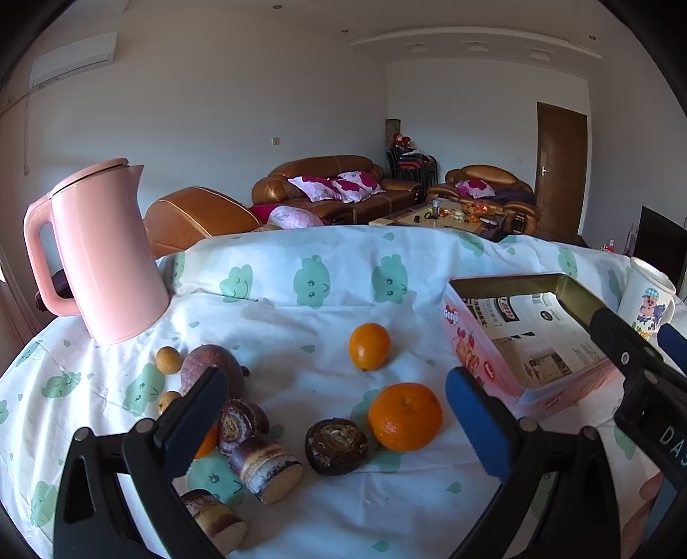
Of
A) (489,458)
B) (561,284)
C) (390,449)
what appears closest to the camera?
(489,458)

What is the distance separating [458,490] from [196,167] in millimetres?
2551

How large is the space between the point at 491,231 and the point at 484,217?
1.014ft

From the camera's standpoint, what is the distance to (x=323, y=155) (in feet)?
9.972

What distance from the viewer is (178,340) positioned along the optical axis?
243 millimetres

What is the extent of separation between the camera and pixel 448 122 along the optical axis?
3288 mm

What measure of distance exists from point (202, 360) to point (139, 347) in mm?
152

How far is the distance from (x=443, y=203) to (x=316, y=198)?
116.9 cm

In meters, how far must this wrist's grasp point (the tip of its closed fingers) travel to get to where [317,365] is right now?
0.092

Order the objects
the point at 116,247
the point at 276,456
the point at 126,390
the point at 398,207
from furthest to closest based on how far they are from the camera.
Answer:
the point at 398,207, the point at 116,247, the point at 126,390, the point at 276,456

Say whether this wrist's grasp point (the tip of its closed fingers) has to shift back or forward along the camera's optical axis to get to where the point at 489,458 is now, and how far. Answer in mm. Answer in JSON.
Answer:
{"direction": "back", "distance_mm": 70}

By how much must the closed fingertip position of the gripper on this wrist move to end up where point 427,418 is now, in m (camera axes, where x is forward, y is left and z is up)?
(0.005, -0.054, -0.038)

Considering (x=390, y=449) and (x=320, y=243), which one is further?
(x=320, y=243)

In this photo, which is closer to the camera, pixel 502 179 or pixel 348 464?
pixel 348 464

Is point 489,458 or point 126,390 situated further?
point 126,390

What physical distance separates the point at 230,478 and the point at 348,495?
0.075 m

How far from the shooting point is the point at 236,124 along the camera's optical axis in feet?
6.661

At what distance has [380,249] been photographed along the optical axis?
1.012 feet

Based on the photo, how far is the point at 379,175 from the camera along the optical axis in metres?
3.511

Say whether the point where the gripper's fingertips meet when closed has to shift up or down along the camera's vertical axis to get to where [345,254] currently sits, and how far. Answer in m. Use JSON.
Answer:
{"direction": "up", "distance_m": 0.082}

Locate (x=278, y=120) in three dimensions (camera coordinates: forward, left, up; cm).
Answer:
(237.6, 62.4, 189.8)

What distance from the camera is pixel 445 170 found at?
3725mm

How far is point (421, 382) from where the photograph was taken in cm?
19.1

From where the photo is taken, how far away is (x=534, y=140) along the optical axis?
260.7 cm

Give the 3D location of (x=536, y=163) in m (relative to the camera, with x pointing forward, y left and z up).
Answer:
(2.751, -3.069, 1.998)

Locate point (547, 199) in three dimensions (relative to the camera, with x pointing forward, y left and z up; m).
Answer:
(2.904, -3.294, 1.478)

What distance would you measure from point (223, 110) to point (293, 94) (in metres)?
0.953
